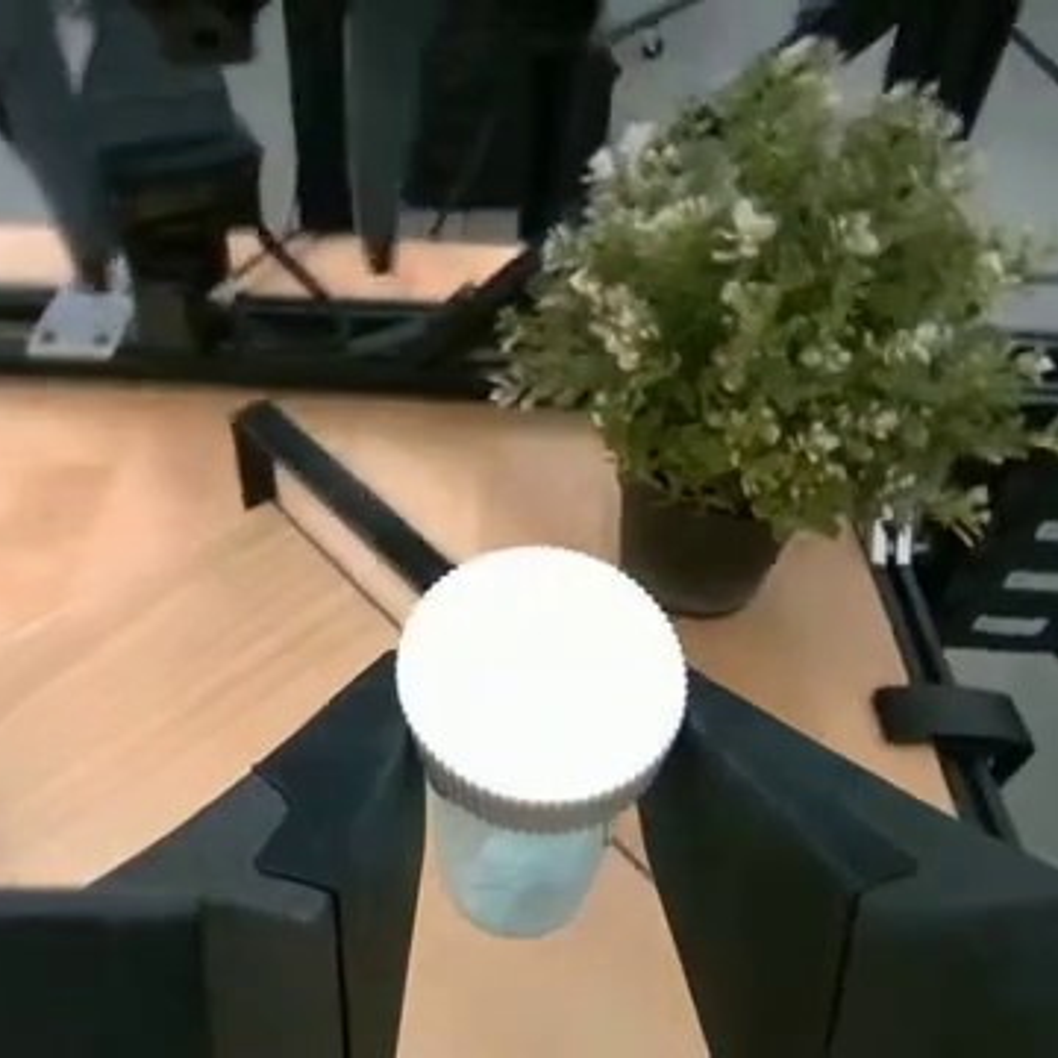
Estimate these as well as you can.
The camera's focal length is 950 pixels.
**In comparison with the potted plant at [780, 274], is the white cap at [536, 648] positioned left or right in the photo? Answer in JSON.**
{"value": "left"}

**Take the potted plant at [780, 274] as the reference point: in the frame, is the white cap at [536, 648] up or down from it? Answer in JSON.**
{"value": "down"}

**is the white cap at [536, 648] more than 4 cm across
Answer in JSON.**
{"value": false}

**versus the white cap at [536, 648], is the potted plant at [780, 274] farther or closer in camera depth? Answer in JSON.**
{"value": "farther"}

